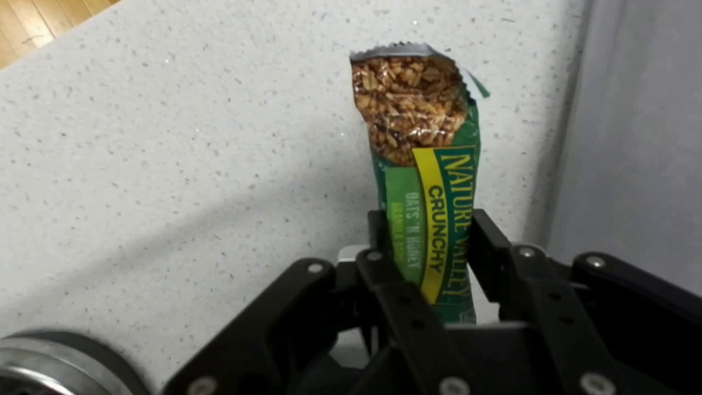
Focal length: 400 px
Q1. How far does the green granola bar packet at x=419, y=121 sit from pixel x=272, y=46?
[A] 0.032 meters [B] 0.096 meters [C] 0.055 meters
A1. B

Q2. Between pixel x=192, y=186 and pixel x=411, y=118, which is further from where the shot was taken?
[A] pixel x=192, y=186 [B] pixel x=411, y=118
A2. A

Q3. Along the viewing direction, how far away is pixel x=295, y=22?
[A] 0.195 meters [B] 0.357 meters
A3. A

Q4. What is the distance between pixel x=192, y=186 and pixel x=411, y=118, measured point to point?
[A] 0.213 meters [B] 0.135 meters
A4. B

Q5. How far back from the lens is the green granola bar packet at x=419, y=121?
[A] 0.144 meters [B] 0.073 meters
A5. A

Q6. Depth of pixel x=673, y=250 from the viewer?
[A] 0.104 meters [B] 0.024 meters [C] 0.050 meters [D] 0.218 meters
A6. D

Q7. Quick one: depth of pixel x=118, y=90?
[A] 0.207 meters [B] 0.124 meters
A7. A

